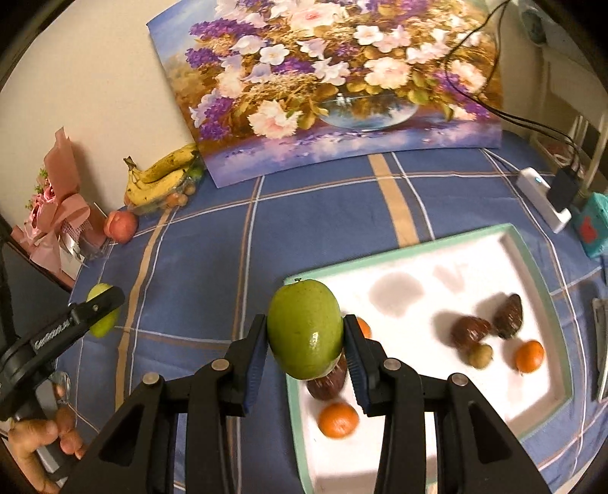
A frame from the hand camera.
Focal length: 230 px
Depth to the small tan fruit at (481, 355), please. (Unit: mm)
150 mm.

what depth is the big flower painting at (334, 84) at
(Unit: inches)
10.9 in.

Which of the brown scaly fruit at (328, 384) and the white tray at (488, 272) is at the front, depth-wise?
The brown scaly fruit.

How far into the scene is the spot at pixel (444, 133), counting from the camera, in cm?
30.7 cm.

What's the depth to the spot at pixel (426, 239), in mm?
247 mm.

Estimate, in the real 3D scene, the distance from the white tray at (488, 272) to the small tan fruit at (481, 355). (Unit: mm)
104 mm.

